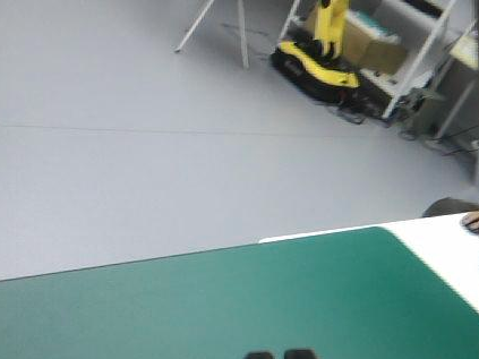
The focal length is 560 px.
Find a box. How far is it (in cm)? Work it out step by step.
Position in the image: (375, 50)
Edges: (344, 29), (399, 67)
Size in pixels = √((399 − 344)² + (67 − 29)²) = 67 px
Physical size ≈ 61.5 cm
Distance from the camera = focal length × physical size / size in pixels = 560 × 61.5 / 67 = 514.0 cm
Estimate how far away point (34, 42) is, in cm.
305.5
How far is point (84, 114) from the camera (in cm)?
268.6
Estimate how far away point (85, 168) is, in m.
2.357
